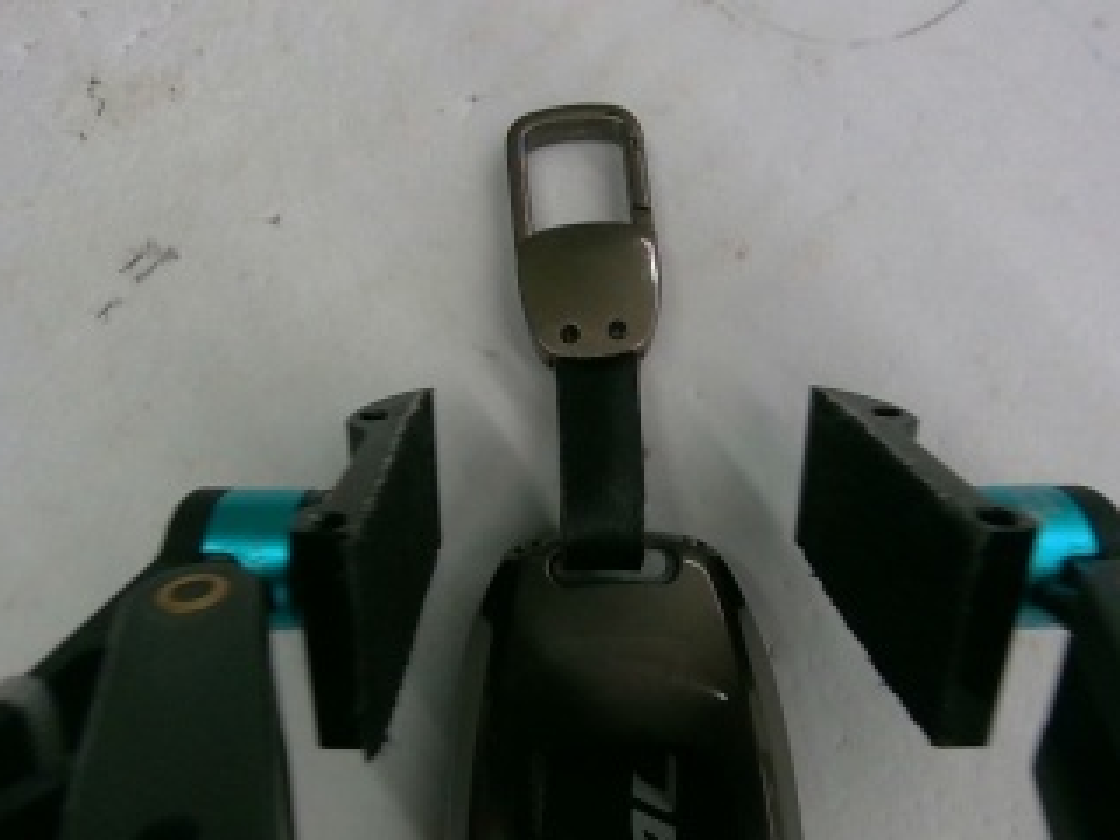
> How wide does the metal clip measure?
20 mm.
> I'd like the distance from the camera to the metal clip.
121 mm.
